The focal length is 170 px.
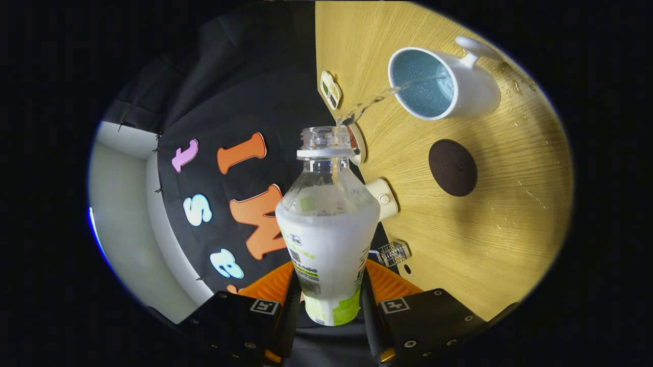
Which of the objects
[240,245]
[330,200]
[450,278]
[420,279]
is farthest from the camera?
[240,245]

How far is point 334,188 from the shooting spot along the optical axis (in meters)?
0.08

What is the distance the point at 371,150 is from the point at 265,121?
620mm

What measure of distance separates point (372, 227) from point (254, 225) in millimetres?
765

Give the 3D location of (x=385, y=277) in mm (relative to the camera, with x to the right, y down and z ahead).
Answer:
(40, 73, 101)

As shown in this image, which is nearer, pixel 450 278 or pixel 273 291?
pixel 273 291

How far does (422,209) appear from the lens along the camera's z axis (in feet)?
1.01

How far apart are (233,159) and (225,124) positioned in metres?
0.28

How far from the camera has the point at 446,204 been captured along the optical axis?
22.9 cm

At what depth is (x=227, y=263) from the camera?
2.342 feet

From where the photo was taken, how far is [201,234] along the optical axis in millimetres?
715

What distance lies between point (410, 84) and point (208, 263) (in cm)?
117.9

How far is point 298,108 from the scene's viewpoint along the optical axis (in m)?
0.76

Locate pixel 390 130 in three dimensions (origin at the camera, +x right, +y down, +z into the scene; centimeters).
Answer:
(12.3, -14.1, 31.0)

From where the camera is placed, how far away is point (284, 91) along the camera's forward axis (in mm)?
761

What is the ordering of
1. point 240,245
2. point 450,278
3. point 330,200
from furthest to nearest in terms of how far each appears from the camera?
point 240,245
point 450,278
point 330,200

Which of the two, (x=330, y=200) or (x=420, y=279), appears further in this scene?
(x=420, y=279)

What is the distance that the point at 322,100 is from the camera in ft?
2.50

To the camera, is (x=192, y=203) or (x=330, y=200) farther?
(x=192, y=203)

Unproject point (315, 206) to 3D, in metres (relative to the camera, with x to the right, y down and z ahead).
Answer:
(-0.007, 0.009, 0.078)

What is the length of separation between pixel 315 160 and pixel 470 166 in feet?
0.65

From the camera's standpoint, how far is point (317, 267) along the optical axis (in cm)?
8.5

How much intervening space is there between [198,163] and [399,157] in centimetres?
101.5
